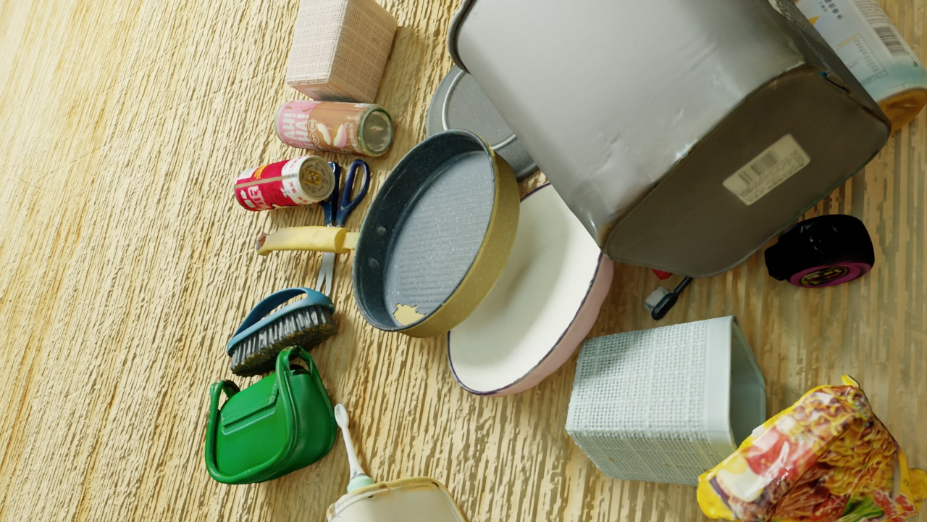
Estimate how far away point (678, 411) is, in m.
0.41
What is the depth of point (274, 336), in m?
0.69
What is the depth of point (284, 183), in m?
0.74
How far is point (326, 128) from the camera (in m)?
0.73
